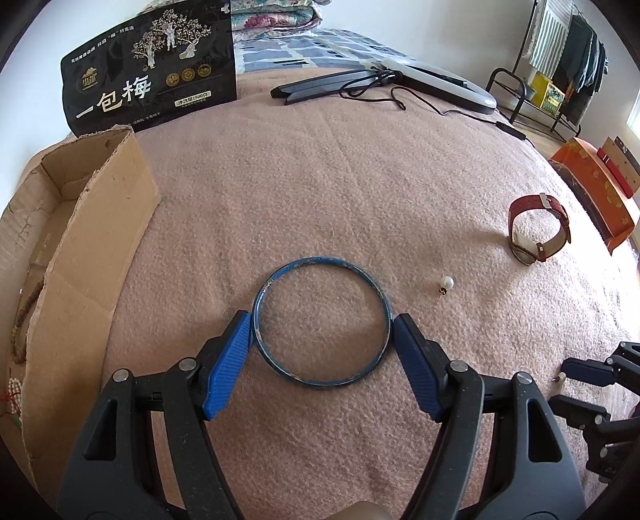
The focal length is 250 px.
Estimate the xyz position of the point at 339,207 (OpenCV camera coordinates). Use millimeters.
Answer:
(12, -30, 160)

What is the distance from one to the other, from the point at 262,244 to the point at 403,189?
0.365 ft

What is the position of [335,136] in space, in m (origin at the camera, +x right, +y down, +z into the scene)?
(0.013, -0.107, 0.209)

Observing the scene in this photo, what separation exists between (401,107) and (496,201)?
17.6cm

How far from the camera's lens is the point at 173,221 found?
14.6cm

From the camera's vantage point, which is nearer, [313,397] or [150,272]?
[313,397]

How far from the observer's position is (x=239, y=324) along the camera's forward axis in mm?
101

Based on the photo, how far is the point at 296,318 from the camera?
11.8cm

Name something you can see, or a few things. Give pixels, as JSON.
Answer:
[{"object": "orange box", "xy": [591, 187]}, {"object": "cardboard box", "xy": [72, 256]}, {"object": "blue bangle", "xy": [322, 322]}, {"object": "black snack bag", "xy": [152, 67]}]

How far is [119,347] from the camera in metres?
0.097

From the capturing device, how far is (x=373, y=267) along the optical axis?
137 millimetres

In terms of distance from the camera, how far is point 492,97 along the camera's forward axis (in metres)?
0.345

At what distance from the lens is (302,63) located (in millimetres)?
397

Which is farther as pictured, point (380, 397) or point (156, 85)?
point (156, 85)

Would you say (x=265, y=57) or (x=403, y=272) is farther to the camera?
(x=265, y=57)

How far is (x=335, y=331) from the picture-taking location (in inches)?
4.56

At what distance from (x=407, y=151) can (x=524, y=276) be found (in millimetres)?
149

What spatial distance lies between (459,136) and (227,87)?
0.290 m
